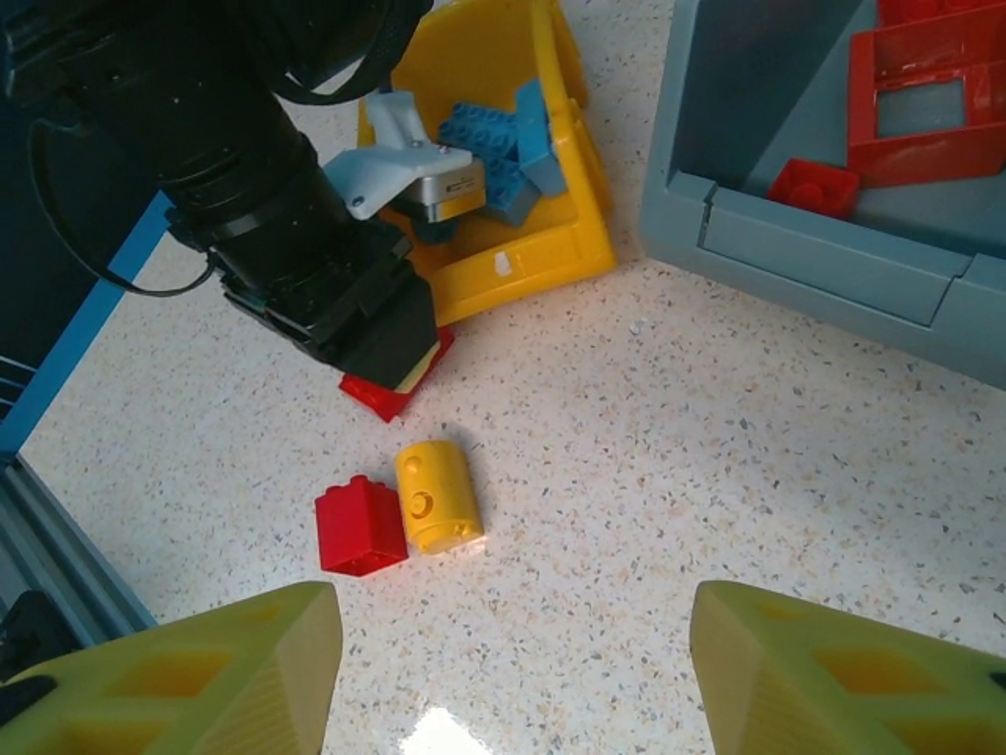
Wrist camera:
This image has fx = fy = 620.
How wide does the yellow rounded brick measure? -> About 3.5 centimeters.
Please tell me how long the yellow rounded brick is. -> About 5.2 centimeters.
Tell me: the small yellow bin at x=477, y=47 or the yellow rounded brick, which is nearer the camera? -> The yellow rounded brick.
